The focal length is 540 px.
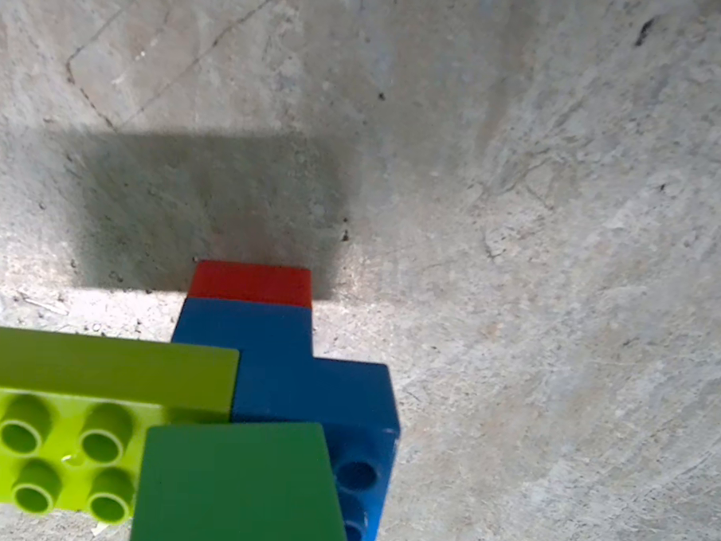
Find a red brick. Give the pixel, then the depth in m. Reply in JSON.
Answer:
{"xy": [249, 284], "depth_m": 0.140}

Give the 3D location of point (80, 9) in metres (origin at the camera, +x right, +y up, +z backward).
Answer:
(-0.064, 0.056, -0.114)

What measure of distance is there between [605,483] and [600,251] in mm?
85

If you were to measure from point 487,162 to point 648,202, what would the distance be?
4.3 centimetres

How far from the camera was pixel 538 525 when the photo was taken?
212 mm

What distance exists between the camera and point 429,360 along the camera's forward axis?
174 millimetres

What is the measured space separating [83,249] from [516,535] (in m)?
0.180

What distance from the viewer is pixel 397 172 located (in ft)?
0.480

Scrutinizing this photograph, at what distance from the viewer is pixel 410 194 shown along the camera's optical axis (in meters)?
0.149

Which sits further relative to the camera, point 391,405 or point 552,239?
point 552,239

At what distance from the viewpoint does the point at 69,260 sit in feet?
0.448

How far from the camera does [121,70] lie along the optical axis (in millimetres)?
121

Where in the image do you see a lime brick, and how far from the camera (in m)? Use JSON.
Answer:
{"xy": [61, 401], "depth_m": 0.089}

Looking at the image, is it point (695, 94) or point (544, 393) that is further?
point (544, 393)

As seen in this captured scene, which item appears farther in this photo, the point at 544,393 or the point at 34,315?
the point at 544,393

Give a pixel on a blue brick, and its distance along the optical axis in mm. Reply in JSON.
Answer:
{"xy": [312, 384], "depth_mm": 108}

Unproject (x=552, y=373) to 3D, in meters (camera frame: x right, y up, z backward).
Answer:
(0.055, -0.030, -0.182)

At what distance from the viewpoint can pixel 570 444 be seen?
0.644 feet

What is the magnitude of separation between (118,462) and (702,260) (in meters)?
0.159

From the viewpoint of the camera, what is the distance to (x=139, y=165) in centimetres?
13.1
